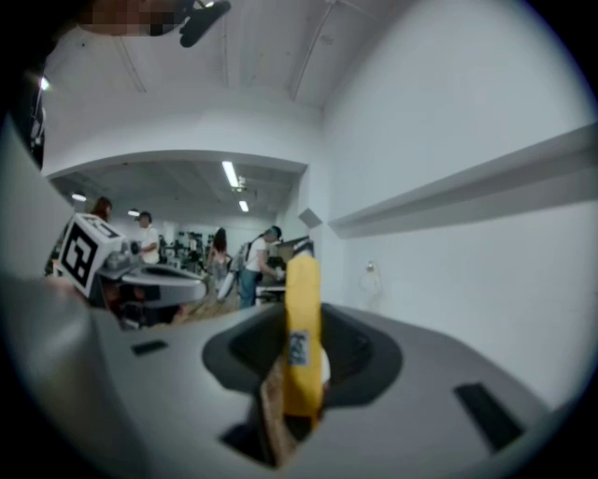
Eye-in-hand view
how about the knife @ x=303, y=323, is it farther than 0.05 meters from the camera
yes
Please report the distance between the lens and the spot at pixel x=403, y=279. I need it in m. Tell me briefly.
I'd estimate 0.66 meters.
Hey, which is nearer the camera, the spot at pixel x=272, y=287 or the spot at pixel x=212, y=222? Tell me briefly.
It looks like the spot at pixel x=272, y=287 is nearer.
